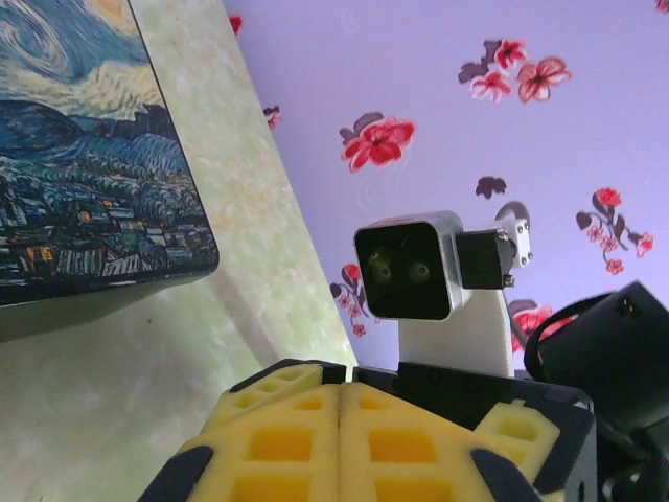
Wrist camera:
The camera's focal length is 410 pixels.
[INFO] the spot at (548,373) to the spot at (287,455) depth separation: 125 mm.
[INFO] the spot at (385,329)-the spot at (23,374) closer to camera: The spot at (23,374).
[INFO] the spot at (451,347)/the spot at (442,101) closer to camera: The spot at (451,347).
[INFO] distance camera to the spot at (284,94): 678 mm.
